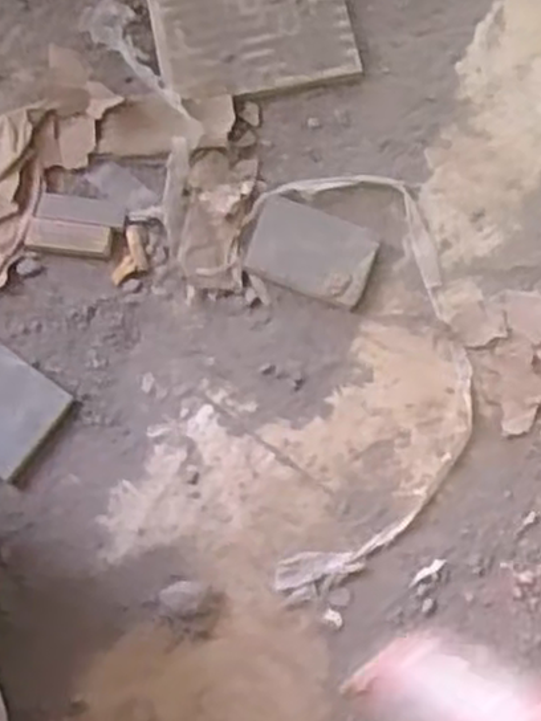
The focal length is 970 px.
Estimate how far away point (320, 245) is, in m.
0.642
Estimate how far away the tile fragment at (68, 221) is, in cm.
65.9
